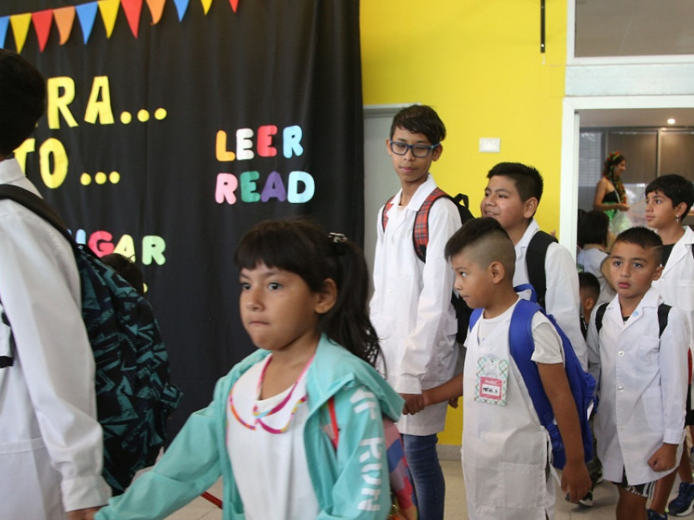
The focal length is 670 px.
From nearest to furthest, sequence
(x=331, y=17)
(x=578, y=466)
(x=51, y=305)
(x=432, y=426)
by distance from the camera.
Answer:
(x=51, y=305) < (x=578, y=466) < (x=432, y=426) < (x=331, y=17)

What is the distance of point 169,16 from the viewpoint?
13.2 ft

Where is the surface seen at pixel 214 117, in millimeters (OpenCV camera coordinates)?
(-770, -833, 3941)

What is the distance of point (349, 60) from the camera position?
3.63 metres

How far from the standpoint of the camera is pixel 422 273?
2.20 m

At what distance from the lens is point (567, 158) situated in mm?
3617

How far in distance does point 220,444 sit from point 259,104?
283cm

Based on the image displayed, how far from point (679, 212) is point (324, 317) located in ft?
7.32

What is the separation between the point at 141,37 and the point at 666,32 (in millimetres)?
3085

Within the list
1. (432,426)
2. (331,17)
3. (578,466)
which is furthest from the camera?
(331,17)

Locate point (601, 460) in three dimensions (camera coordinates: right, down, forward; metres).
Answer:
(0.89, 0.70, 2.29)

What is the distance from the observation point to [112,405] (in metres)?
1.35

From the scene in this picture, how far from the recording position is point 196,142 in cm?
398

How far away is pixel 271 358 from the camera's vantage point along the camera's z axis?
52.4 inches

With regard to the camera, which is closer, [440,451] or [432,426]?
[432,426]

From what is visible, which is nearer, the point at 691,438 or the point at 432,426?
the point at 432,426

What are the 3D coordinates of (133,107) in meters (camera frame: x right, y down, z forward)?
(-1.30, -0.94, 4.15)

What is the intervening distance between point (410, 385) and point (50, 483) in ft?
3.60

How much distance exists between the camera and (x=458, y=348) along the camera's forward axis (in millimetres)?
2266

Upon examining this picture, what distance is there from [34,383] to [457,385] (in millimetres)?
1333

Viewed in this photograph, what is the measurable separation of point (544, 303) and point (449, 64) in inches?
79.7

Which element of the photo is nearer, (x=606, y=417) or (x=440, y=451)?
(x=606, y=417)

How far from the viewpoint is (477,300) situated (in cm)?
188
